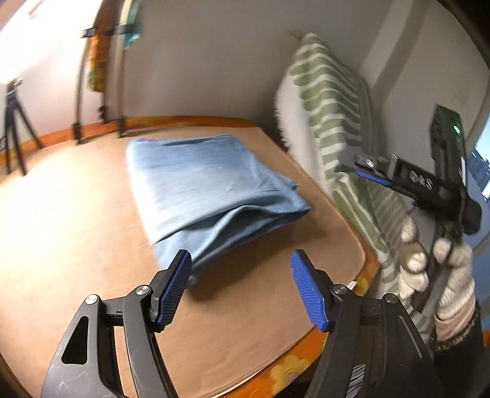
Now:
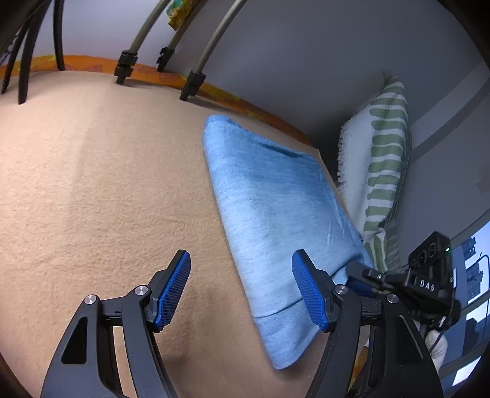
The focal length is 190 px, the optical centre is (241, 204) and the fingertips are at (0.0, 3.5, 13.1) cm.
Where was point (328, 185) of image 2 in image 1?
[249, 151]
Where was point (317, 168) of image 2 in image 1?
[231, 142]
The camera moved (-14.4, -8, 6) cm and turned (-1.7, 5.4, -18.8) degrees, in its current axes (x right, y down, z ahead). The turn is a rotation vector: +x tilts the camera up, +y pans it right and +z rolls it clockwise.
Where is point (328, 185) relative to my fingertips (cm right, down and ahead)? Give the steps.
Match in image 1: (249, 151)
Lens distortion: too large to triangulate
Estimated depth ≈ 30.7 cm
Right of the camera ≈ 15.2 cm
Down from the camera ≈ -3.3 cm
Offset = (right, down, depth) - fingertips = (15.2, -3.3, 30.7) - (0.0, 3.5, 13.1) = (15.2, -6.8, 17.6) cm
Is that point where the fingertips would close? no
